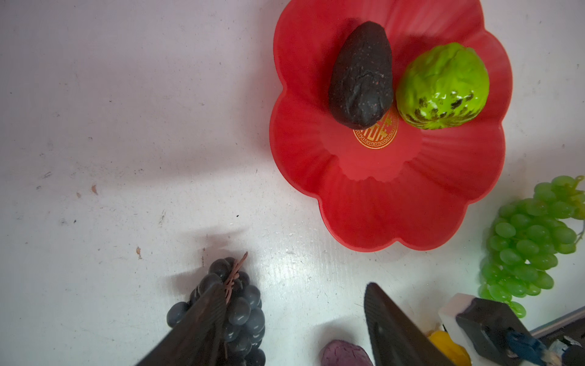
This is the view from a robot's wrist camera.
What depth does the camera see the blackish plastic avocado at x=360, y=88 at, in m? approximately 0.171 meters
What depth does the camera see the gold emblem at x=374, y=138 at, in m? approximately 0.234 meters
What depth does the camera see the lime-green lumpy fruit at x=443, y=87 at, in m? approximately 0.174 meters
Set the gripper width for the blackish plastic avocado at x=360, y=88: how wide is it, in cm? approximately 5.1 centimeters
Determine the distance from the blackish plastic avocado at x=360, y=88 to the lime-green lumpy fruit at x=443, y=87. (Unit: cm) approximately 7.2 centimeters
